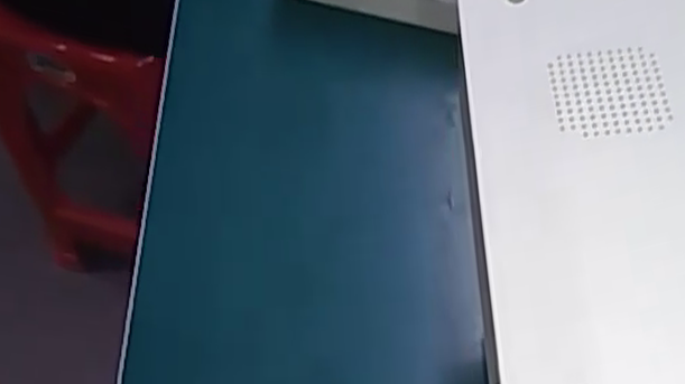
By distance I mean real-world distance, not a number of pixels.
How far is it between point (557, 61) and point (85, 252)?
1.122 m

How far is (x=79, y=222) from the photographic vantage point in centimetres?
116.3

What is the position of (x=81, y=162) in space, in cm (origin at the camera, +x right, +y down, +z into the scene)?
(-36.3, -4.2, 121.3)

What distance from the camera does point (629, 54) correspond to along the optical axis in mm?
201

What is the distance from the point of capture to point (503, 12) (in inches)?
8.61

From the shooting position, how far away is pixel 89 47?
0.890 m

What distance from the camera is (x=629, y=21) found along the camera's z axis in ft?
0.669

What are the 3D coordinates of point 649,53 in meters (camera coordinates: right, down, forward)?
(0.077, -0.035, 0.200)

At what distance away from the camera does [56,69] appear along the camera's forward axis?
2.999 ft

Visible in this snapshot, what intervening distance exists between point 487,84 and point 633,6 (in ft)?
0.146

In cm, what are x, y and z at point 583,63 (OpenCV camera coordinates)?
(6.1, -3.3, 20.3)

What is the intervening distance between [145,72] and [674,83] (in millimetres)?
768

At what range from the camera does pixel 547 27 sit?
20.9cm

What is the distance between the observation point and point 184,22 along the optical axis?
0.510 meters

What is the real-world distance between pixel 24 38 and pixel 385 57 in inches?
22.51

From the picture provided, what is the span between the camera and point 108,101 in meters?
0.925
